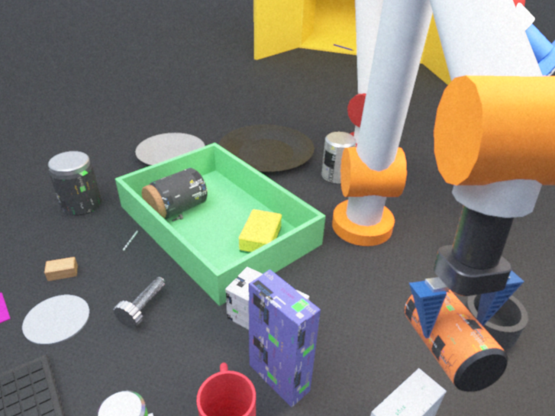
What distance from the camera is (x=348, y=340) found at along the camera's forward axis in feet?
2.437

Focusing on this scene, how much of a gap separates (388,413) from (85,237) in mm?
709

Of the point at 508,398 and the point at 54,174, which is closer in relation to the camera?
the point at 508,398

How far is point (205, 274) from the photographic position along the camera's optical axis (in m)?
0.787

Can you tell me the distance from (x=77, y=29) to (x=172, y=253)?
5.503ft

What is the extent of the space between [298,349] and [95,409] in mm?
312

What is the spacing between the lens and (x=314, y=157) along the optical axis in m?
1.220

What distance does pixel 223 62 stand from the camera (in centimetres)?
179.4

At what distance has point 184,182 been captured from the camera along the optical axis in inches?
37.74

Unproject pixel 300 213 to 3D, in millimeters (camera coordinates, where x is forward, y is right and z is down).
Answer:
(936, 48, 11)

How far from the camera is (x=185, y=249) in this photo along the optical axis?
0.818 metres

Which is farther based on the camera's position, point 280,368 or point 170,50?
point 170,50

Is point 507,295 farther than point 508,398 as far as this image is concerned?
No

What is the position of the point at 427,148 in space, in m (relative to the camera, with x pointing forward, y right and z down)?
(1.280, 0.428, -0.170)

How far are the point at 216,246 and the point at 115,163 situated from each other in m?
0.430

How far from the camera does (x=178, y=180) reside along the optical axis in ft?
3.140

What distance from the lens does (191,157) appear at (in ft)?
3.531
